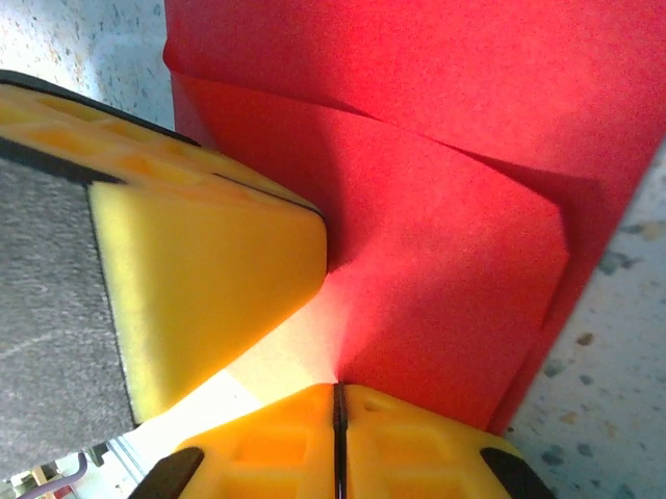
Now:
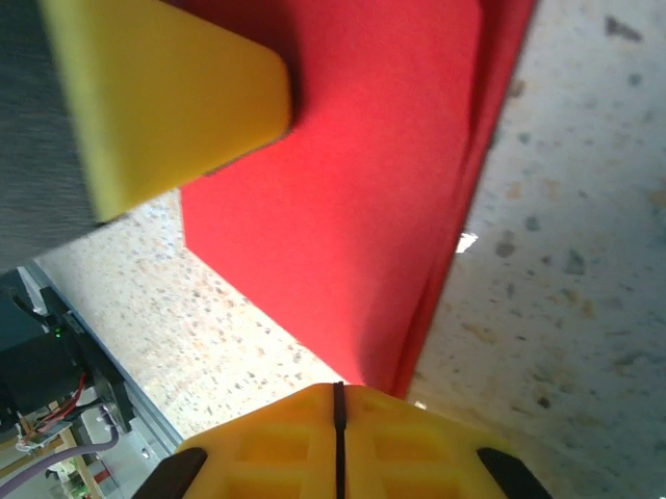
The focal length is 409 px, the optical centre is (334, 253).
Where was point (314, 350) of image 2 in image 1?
hidden
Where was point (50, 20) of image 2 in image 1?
[111, 269]
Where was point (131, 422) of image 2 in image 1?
[104, 456]
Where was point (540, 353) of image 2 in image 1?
out of view
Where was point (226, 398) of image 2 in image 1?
hidden
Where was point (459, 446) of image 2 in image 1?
on the gripper
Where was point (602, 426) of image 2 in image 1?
out of view
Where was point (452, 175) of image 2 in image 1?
[503, 382]
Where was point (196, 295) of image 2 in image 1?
hidden
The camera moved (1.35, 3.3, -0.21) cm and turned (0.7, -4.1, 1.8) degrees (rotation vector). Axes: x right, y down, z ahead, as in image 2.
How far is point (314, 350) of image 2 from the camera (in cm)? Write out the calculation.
In image 1: hidden, so can't triangulate
Depth ≈ 11.1 cm
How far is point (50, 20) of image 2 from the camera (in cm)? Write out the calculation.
In image 1: (111, 269)
Lens distortion: small
Without the rotation = (111, 269) rotated by (-0.7, 4.1, -1.8) degrees = (148, 280)
Disparity in y = 280 − 20 = 260 px
Pixels from centre = 280 − 253 = 27 px
Depth = (focal length × move down − pixels from centre × move ahead) / disparity = (409 × 3.3 − 27 × (-0.21)) / 260 = (1349.7 − (-5.67)) / 260 = 1355.37 / 260 = 5.2 cm
